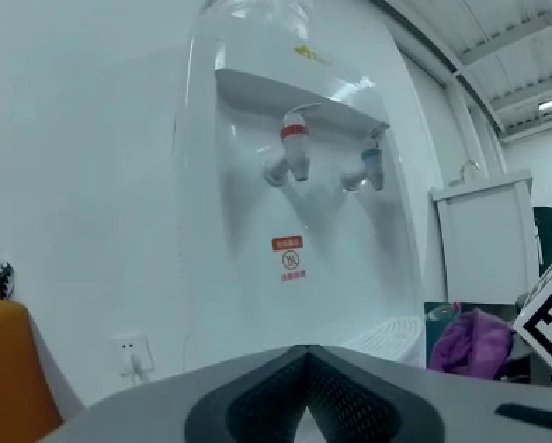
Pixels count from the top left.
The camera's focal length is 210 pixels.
| measured depth of the spot at (256, 244) (inches) | 7.5 |
| measured depth of the spot at (267, 170) (inches) | 8.2 |
| measured depth of the spot at (222, 267) (inches) | 5.9 |
| measured depth of the spot at (218, 346) (inches) | 5.5 |
| measured depth of the spot at (358, 418) (inches) | 2.2 |
